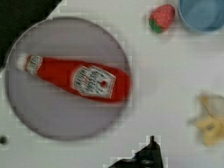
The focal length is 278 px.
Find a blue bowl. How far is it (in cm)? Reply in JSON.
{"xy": [208, 12], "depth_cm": 56.0}
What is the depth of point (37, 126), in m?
0.562
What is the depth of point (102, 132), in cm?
56.2
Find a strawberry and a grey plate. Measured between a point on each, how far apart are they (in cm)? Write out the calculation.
Strawberry: at (161, 19), depth ~ 55.1 cm
Grey plate: at (63, 120), depth ~ 56.2 cm
Difference across the image ~ 28.1 cm
Depth difference = 56.2 - 55.1 = 1.1 cm
Straight-line distance = sqrt(difference across the image**2 + depth difference**2) = sqrt(28.1**2 + 1.1**2) = 28.1 cm
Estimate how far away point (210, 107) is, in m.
0.564
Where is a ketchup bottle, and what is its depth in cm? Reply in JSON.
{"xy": [77, 80], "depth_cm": 53.0}
